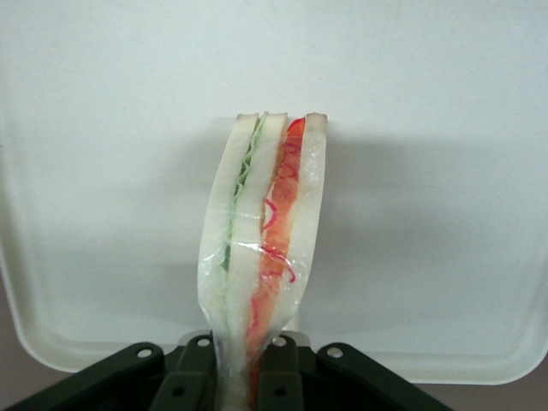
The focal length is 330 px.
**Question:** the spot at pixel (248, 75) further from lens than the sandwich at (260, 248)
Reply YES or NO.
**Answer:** YES

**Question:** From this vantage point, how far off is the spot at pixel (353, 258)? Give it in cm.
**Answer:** 22.1 cm

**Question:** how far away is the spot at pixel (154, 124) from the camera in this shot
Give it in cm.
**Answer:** 19.2 cm

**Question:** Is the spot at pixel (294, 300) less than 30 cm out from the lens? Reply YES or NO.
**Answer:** YES

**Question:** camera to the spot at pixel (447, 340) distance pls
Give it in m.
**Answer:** 0.246 m

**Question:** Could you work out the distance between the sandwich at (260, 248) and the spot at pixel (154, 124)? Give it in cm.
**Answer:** 11.1 cm

